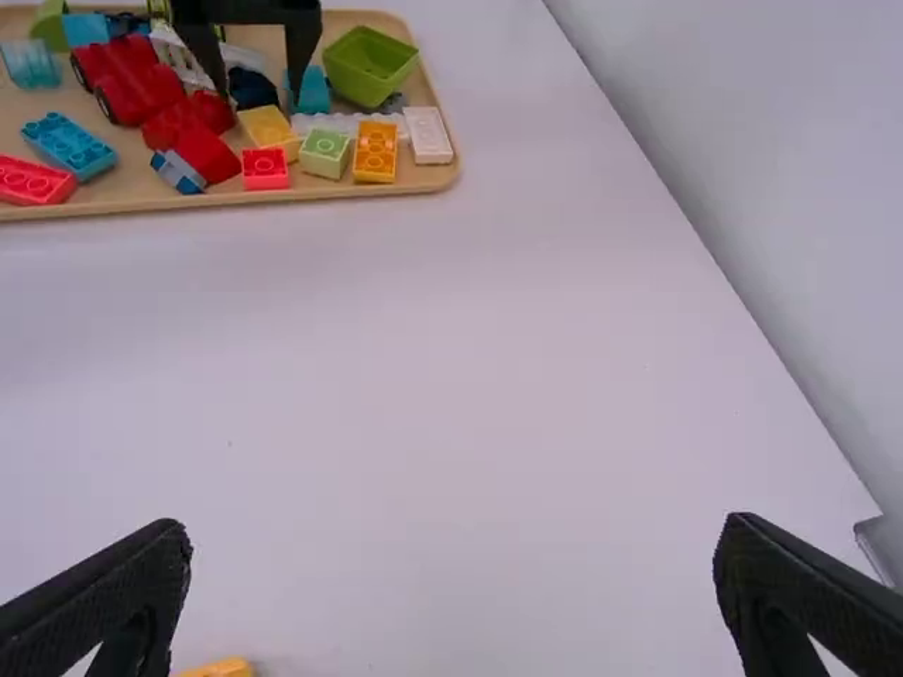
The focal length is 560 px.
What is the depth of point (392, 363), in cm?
36.2
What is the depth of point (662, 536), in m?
0.325
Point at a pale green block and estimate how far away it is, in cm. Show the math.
Location: (325, 155)
Endpoints: (303, 147), (349, 159)
Size in the image = sqrt((349 - 303)^2 + (159 - 147)^2) = 48 px
True size ≈ 3.7 cm
Depth = focal length * true size / size in the image = 560 * 3.7 / 48 = 43.2 cm
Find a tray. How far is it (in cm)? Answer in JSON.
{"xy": [130, 189], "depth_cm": 40.4}
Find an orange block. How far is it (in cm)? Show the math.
Location: (377, 137)
Endpoints: (354, 150), (397, 153)
Size in the image = sqrt((397 - 354)^2 + (153 - 150)^2) = 43 px
True size ≈ 3.4 cm
Depth = focal length * true size / size in the image = 560 * 3.4 / 43 = 44.3 cm
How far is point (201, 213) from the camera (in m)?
0.406
